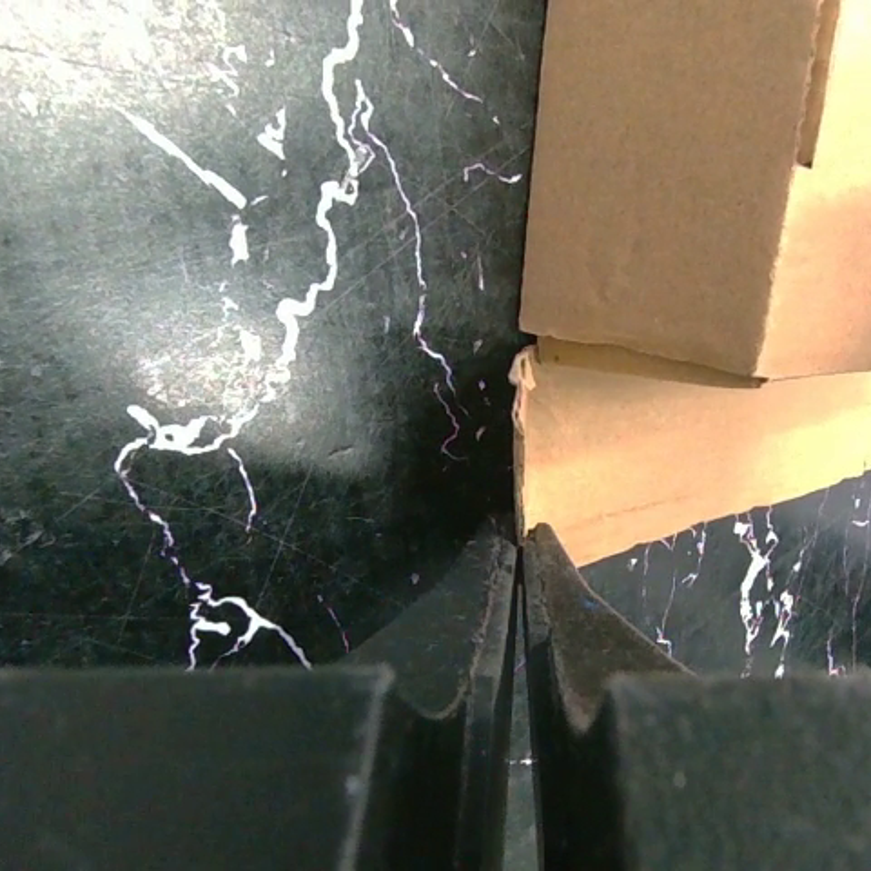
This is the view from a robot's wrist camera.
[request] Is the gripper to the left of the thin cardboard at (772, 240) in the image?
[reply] Yep.
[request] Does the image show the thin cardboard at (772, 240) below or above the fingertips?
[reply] Above.
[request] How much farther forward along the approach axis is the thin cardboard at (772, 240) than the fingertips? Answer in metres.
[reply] Roughly 0.012 meters.
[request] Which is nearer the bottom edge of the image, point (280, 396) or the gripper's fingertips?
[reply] The gripper's fingertips.
